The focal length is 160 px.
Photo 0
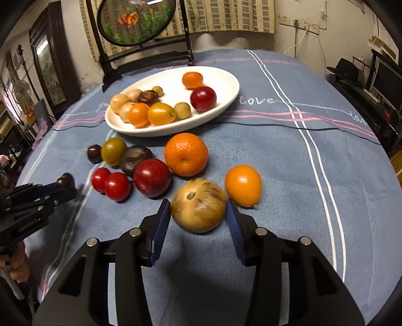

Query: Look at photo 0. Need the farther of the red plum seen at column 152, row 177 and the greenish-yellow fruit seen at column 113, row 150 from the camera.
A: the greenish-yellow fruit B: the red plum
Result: A
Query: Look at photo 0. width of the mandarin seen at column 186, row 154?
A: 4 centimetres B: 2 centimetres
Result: A
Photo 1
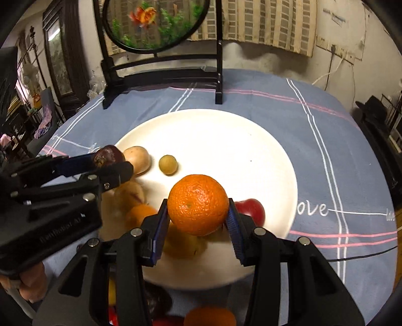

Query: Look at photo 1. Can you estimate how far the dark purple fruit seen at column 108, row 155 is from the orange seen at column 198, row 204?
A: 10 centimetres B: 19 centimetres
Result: A
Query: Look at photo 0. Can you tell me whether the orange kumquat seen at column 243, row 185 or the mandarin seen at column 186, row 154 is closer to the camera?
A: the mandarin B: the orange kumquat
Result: B
